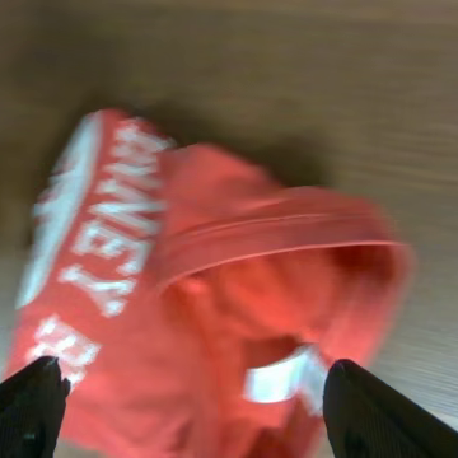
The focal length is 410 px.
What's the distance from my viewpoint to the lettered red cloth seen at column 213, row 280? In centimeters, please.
approx. 23.0 centimeters

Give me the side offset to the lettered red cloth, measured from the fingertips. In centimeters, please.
right: 1.0 centimeters

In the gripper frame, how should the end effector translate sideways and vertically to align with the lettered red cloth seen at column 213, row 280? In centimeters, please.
right: 1.0 centimeters, down: 5.1 centimeters

